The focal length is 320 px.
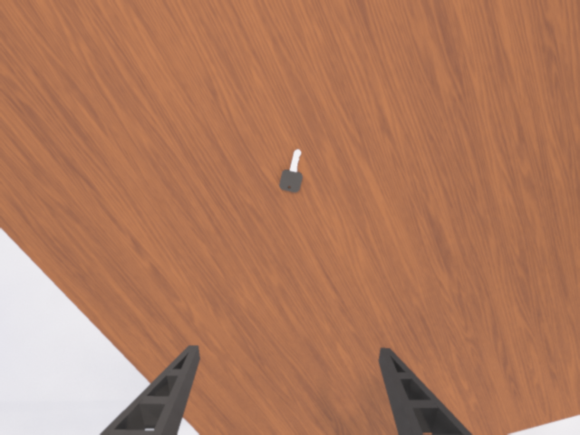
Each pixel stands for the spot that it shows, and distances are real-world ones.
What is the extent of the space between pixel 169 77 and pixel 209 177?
12.3 cm

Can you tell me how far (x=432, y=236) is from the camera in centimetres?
43.6

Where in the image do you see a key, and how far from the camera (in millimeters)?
[292, 176], 402 millimeters

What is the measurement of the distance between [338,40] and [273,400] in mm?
580

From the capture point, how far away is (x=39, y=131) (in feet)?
1.276

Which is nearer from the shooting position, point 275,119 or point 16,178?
point 275,119

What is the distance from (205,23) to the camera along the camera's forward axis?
0.340 meters

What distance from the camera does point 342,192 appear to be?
0.413 m

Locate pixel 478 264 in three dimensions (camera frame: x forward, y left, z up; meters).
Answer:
(0.453, -0.270, -0.067)

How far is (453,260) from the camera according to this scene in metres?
0.451

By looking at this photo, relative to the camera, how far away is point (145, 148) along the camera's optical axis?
0.395m

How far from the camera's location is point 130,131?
0.387 m

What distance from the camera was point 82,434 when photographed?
179.5cm

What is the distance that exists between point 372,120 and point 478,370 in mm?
464

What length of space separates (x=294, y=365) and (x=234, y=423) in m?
0.192

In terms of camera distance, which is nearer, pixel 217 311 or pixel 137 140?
pixel 137 140

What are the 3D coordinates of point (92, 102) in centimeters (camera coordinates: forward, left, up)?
(37.4, 23.4, 13.6)
